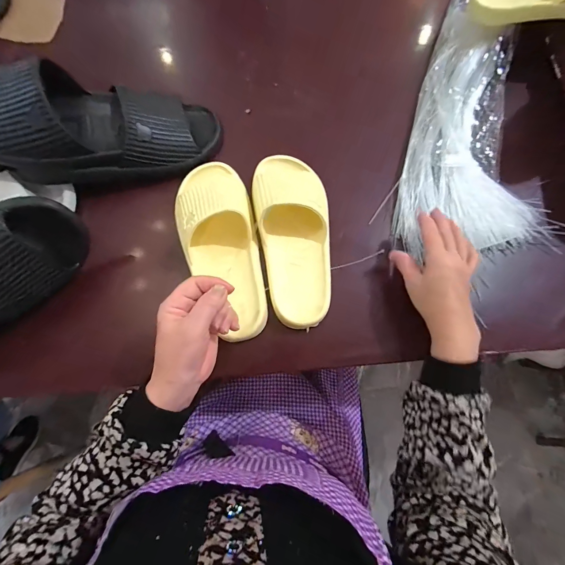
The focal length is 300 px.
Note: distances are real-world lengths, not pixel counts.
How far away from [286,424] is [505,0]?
0.76 m

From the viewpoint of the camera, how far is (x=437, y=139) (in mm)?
469

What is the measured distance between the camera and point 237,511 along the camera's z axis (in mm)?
248

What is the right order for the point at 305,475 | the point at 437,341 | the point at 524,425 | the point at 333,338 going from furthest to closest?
the point at 524,425
the point at 333,338
the point at 437,341
the point at 305,475

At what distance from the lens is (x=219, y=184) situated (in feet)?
1.35

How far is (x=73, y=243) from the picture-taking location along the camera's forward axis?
1.267 feet

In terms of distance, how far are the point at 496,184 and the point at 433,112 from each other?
5.87 inches

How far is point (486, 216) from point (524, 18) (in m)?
0.32

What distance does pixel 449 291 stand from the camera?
0.34 metres

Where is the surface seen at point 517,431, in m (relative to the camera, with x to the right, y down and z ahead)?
(0.845, 0.534, 1.091)

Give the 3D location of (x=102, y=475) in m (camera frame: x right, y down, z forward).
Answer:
(-0.176, 0.189, 0.298)

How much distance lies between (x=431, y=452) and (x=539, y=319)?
0.27 metres

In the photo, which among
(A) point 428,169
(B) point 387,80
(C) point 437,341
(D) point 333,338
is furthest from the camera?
(B) point 387,80

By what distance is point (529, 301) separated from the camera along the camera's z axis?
0.46 meters

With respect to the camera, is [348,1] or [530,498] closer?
[348,1]

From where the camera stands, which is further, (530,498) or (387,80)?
(530,498)

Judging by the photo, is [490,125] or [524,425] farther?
[524,425]

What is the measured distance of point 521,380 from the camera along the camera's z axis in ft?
3.96

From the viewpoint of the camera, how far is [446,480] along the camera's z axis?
333mm

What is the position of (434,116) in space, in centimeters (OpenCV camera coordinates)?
(23.9, -26.0, 47.7)

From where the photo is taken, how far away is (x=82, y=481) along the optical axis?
0.984ft

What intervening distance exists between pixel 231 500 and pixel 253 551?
5.3 cm

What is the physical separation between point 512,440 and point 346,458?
37.41 inches
